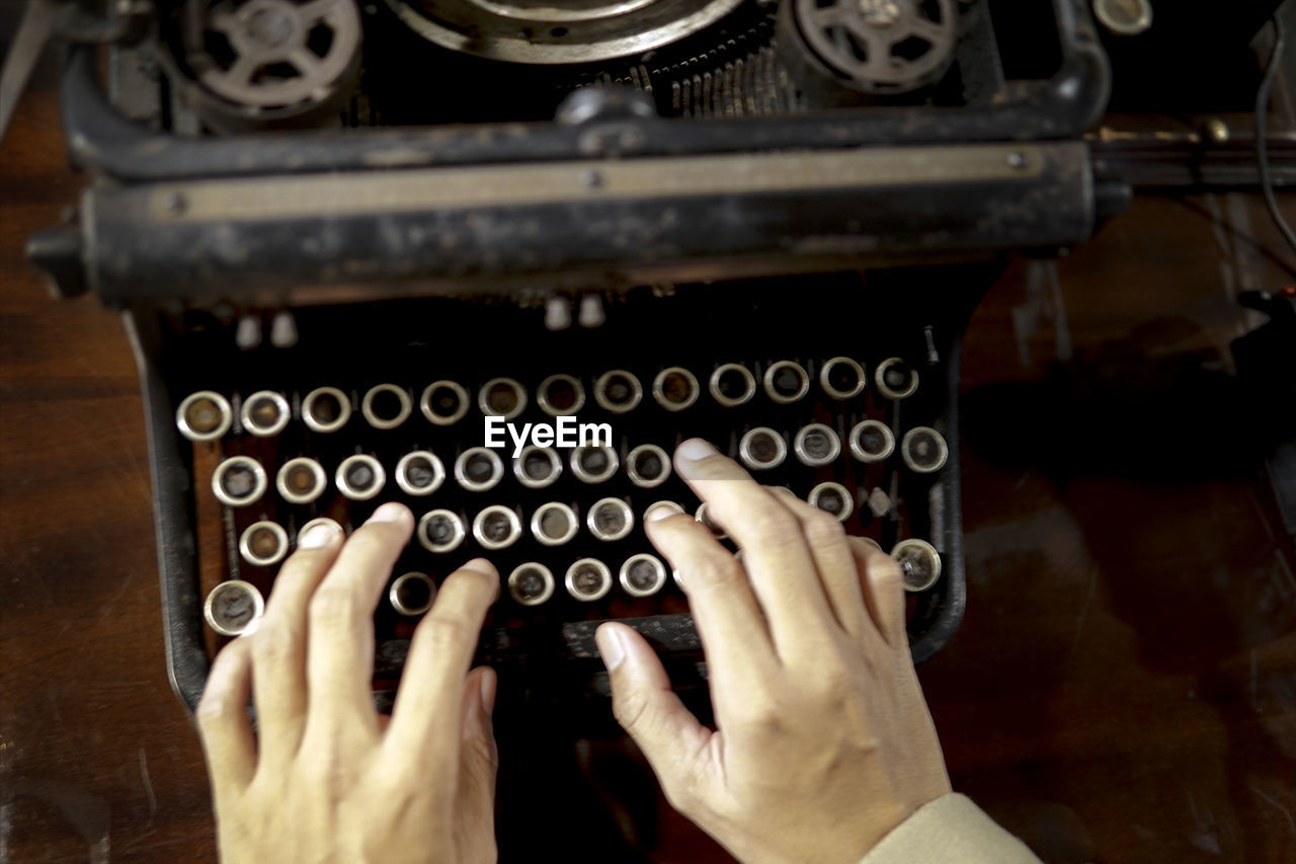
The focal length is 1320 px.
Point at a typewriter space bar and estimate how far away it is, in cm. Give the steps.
Pixel: (572, 636)
Edge pixels: (375, 661), (697, 631)
Size in the image = √((697 − 375)² + (661 − 631)²) = 323 px
Physical size ≈ 10.4 cm
Distance from the camera = focal length × physical size ÷ size in the image = 1320 × 10.4 ÷ 323 = 42.5 cm
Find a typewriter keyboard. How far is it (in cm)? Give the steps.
Pixel: (568, 461)
Edge pixels: (192, 474), (944, 421)
Size in the image = √((944 − 192)² + (474 − 421)²) = 754 px
Physical size ≈ 24.9 cm
Distance from the camera = focal length × physical size ÷ size in the image = 1320 × 24.9 ÷ 754 = 43.6 cm
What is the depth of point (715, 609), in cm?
37.5
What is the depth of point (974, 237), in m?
0.368
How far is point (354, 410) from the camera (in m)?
0.426
